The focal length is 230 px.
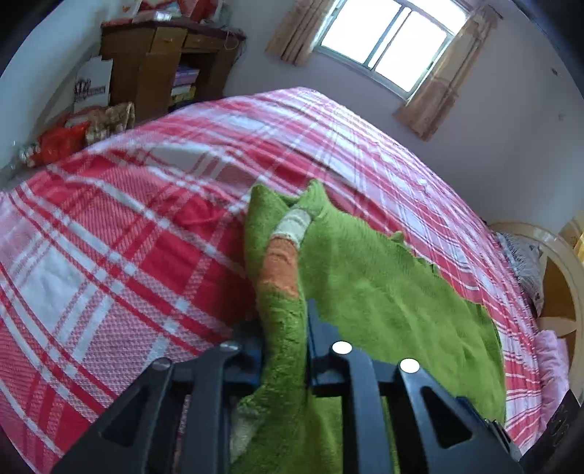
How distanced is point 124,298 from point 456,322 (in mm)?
328

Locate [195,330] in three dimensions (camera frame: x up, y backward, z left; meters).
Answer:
(-0.044, -0.107, 0.048)

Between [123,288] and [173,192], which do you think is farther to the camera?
[173,192]

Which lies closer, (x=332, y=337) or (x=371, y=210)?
(x=332, y=337)

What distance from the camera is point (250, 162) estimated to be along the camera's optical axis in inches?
8.47

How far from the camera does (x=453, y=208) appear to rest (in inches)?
27.37

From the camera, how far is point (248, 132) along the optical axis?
27.7 centimetres

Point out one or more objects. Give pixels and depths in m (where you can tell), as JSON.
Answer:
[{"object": "red plaid bed", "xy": [109, 237], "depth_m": 0.111}, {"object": "wooden headboard", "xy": [562, 291]}, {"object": "green knitted sweater", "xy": [383, 291], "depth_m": 0.175}]

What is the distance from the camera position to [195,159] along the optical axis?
0.182 metres

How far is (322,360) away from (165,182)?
0.164 metres

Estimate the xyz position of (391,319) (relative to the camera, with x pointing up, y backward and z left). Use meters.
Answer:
(-0.055, -0.156, -0.084)

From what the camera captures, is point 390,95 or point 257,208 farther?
point 390,95

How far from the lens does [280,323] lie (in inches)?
3.64

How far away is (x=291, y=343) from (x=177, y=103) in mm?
1884

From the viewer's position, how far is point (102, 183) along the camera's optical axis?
128mm

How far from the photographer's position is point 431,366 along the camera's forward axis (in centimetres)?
14.3

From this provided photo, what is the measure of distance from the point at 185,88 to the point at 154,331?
184.4 cm

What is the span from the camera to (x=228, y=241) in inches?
5.90
